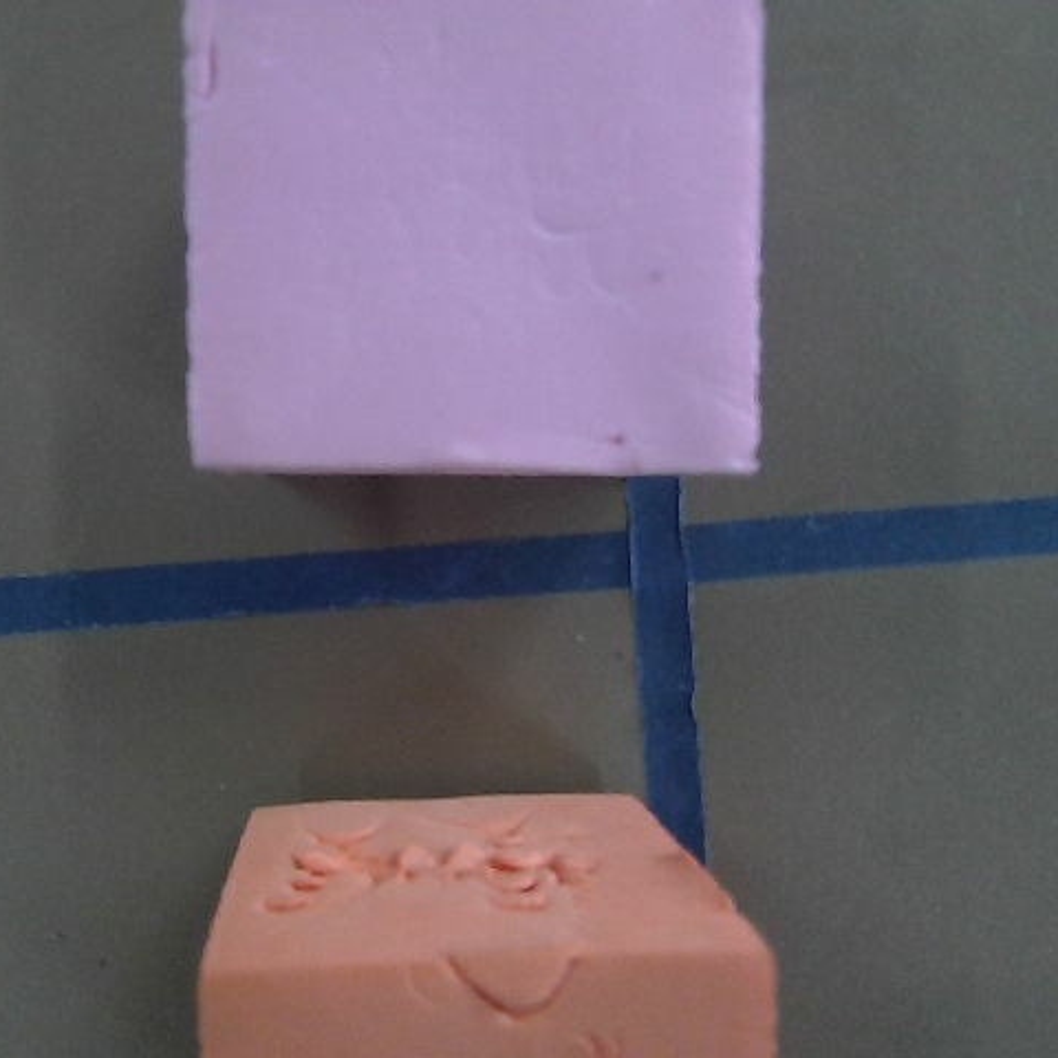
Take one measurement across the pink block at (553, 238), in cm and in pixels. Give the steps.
Real size ≈ 6.1 cm
Edge pixels: (190, 238), (759, 238)
Size in pixels = 759 - 190 = 569 px
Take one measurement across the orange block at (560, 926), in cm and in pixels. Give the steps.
Real size ≈ 6.0 cm
Edge pixels: (212, 926), (750, 926)
Size in pixels = 750 - 212 = 538 px
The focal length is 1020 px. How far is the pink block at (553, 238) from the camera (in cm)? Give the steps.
Distance from the camera = focal length × real size / size in pixels = 1020 × 6.1 / 569 = 10.9 cm
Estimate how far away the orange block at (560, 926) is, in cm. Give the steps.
Distance from the camera = focal length × real size / size in pixels = 1020 × 6.0 / 538 = 11.4 cm
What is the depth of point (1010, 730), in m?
0.17
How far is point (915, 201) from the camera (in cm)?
16.7
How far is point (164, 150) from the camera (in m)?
0.17
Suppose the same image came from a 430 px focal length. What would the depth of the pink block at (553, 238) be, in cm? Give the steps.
Distance from the camera = focal length × real size / size in pixels = 430 × 6.1 / 569 = 4.6 cm
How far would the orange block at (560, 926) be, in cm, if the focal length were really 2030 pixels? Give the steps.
Distance from the camera = focal length × real size / size in pixels = 2030 × 6.0 / 538 = 22.6 cm
